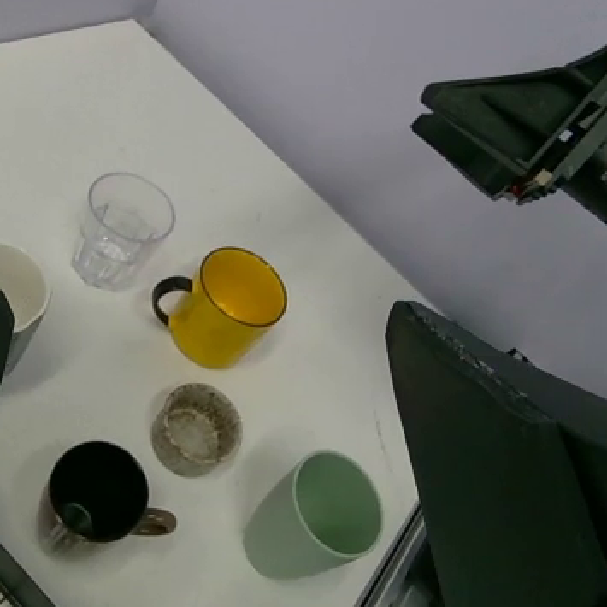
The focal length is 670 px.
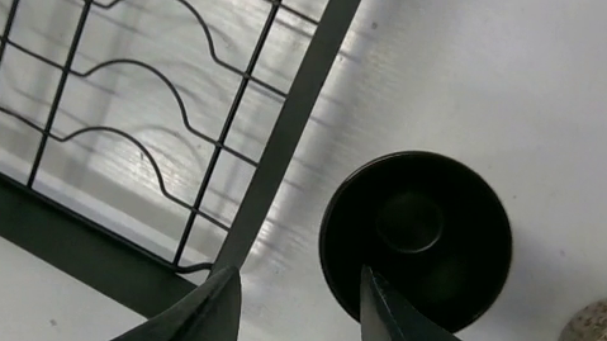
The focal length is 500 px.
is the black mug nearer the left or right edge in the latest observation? Right.
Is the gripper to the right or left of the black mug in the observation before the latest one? Right.
